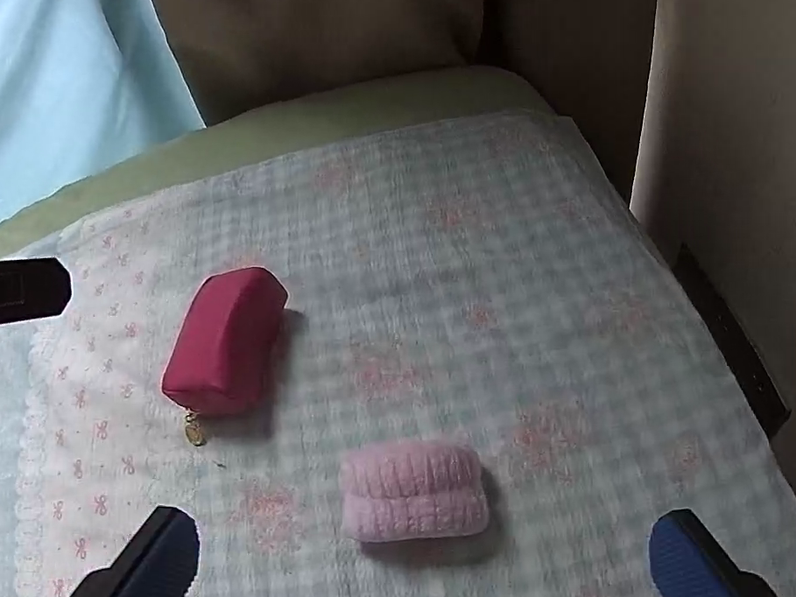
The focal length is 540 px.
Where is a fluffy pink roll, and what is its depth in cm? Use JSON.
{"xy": [411, 488], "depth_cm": 26.7}
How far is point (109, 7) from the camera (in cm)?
57.4
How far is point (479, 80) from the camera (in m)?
0.547
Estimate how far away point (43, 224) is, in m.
0.528
